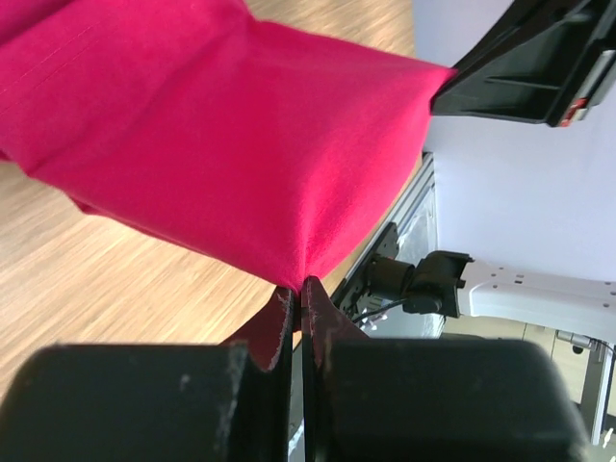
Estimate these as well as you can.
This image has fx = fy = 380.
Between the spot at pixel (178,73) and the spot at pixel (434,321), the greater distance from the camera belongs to the spot at pixel (434,321).
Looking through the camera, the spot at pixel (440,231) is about 86.7 cm away.
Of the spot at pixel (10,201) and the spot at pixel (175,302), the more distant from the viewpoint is the spot at pixel (175,302).
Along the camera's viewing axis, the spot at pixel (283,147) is 17.7 cm out.
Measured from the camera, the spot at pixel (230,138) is 18.9 cm away.
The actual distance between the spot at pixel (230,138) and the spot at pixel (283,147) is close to 3.1 cm.
